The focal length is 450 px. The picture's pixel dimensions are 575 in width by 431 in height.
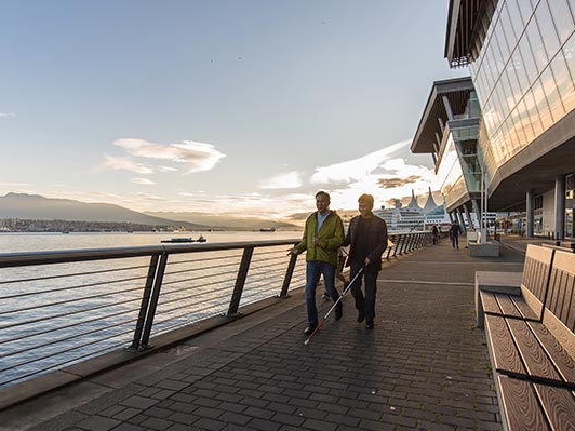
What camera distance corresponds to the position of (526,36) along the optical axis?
55.5 feet

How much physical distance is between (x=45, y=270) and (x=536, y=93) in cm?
2957

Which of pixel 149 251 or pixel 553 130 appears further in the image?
pixel 553 130

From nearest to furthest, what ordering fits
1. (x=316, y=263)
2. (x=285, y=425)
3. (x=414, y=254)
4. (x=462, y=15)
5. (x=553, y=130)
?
(x=285, y=425)
(x=316, y=263)
(x=553, y=130)
(x=414, y=254)
(x=462, y=15)

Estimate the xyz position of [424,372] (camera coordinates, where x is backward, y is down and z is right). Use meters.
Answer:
(-4.01, 1.42, 1.24)

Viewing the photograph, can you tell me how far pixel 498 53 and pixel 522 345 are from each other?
2166 centimetres

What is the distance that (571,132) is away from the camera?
1497cm

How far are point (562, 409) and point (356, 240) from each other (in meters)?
3.92

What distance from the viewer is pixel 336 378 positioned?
3882 mm

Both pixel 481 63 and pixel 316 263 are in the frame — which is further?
pixel 481 63

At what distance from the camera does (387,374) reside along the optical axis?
3.96 metres

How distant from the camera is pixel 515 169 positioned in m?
23.7

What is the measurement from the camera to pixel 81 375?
389 cm

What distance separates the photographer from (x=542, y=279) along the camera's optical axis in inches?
172

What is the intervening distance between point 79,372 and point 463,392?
3.19 m

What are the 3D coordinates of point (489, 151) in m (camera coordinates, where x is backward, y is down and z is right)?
(-30.37, -4.42, 14.03)

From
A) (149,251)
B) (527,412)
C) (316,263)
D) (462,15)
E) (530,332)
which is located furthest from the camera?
(462,15)

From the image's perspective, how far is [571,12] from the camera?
515 inches

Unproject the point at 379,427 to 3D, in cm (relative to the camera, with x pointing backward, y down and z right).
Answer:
(-294, 140, 61)

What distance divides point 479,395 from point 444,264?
13.0m

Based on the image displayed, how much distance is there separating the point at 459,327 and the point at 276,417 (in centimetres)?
344

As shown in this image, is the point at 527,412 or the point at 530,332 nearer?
the point at 527,412

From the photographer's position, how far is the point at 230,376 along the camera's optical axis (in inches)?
156
